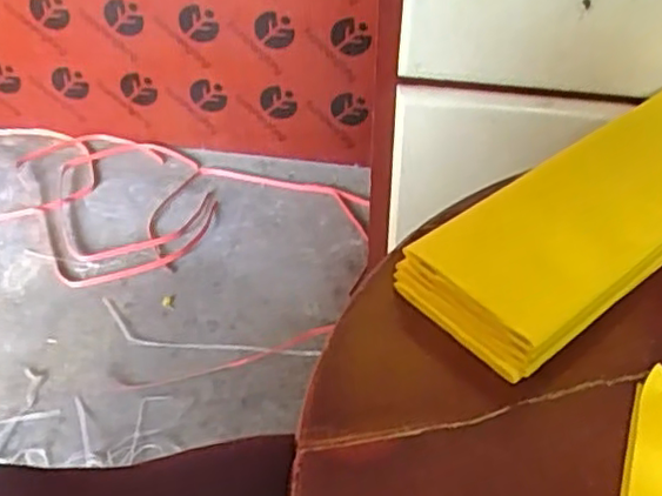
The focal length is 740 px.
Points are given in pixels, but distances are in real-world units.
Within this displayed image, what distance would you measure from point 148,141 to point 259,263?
0.427m

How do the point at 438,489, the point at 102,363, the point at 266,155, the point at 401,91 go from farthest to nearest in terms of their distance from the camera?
the point at 266,155, the point at 102,363, the point at 401,91, the point at 438,489

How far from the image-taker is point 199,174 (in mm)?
1467

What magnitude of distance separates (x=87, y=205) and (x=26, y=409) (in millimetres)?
433

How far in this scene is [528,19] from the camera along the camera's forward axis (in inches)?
26.85

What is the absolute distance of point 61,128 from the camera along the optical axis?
153.1 centimetres

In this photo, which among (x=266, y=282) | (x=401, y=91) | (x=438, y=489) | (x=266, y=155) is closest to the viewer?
(x=438, y=489)

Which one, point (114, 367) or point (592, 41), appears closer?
point (592, 41)

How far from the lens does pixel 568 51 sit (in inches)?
27.62

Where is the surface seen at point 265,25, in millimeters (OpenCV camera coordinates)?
(-115, -391, 1307)

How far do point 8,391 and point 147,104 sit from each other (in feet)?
2.080

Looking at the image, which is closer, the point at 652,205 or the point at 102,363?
the point at 652,205

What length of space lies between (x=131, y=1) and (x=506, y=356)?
3.526 feet

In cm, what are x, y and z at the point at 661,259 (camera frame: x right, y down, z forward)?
(25.3, 0.9, 55.3)

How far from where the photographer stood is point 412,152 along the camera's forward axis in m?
0.823

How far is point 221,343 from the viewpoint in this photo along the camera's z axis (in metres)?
1.161

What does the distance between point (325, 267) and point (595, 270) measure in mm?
789

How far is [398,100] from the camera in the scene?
30.68 inches

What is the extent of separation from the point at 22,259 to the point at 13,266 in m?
0.019

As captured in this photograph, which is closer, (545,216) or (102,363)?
(545,216)

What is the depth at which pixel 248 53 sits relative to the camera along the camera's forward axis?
4.378 feet

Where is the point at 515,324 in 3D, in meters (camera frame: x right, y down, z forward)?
(0.116, 0.048, 0.458)

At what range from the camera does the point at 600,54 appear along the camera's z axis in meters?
0.702
